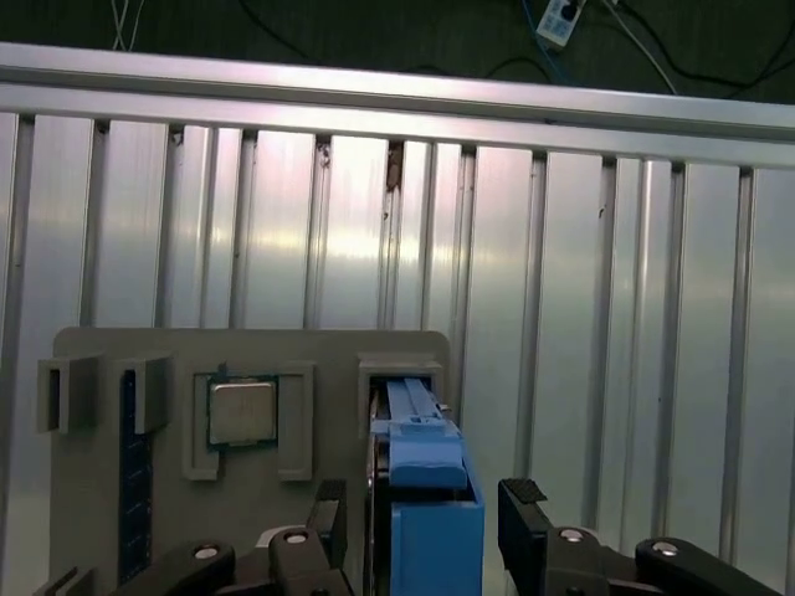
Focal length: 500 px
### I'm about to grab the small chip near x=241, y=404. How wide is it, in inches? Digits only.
1.3

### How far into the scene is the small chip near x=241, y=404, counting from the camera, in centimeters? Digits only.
24.8

